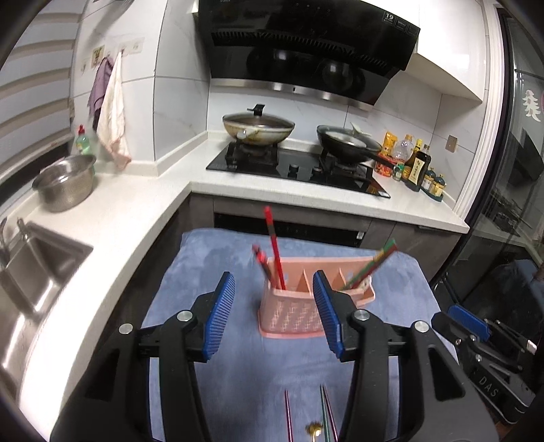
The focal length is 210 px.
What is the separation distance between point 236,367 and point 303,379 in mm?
115

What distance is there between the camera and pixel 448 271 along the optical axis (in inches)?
35.79

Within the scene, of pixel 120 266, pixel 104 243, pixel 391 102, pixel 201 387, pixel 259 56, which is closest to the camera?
pixel 201 387

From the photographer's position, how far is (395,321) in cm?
37.6

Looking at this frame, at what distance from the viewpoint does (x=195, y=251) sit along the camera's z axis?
1.582 feet

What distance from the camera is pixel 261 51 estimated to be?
740 mm

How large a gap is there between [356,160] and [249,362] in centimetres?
86.6

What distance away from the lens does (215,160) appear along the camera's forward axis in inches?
32.49

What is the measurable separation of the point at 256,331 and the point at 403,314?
0.343m

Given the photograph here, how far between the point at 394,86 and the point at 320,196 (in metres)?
0.940

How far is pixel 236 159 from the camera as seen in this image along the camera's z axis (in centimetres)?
84.7

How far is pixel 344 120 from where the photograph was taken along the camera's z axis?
106.2 cm

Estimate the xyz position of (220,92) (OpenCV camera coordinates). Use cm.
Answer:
(-29.7, -72.4, 99.4)

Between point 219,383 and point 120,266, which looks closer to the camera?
point 219,383

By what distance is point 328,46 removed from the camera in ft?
2.121

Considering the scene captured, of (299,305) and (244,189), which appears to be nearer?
(299,305)

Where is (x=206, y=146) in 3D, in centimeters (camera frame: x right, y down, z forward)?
(-34.4, -38.9, 100.7)
